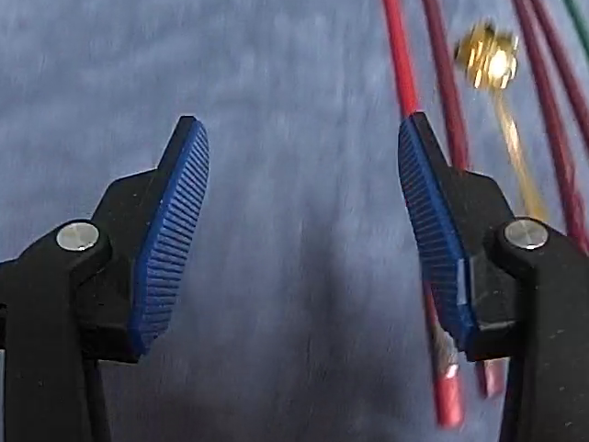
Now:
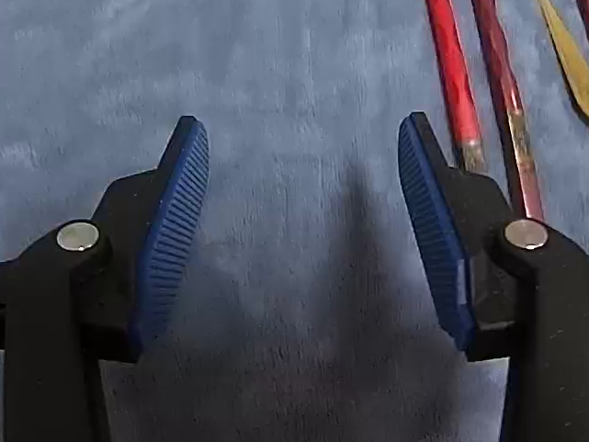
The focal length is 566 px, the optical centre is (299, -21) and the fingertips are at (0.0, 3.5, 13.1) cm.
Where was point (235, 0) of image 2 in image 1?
[233, 189]
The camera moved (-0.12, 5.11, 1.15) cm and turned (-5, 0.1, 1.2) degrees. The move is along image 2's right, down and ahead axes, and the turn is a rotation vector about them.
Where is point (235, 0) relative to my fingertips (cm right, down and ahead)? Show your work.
Match in image 1: (233, 189)
Lens distortion: too large to triangulate
Estimated depth ≈ 18.4 cm
Right of the camera = (x - centre x) * depth / focal length = (235 - 299) * 18.4 / 566 = -2.1 cm
Down from the camera = (y - centre y) * depth / focal length = (0 - (-21)) * 18.4 / 566 = 0.7 cm
Offset = (right, down, depth) - fingertips = (-2.1, 0.7, 18.4) - (0.0, 3.5, 13.1) = (-2.1, -2.8, 5.3) cm
Between the fingers? no
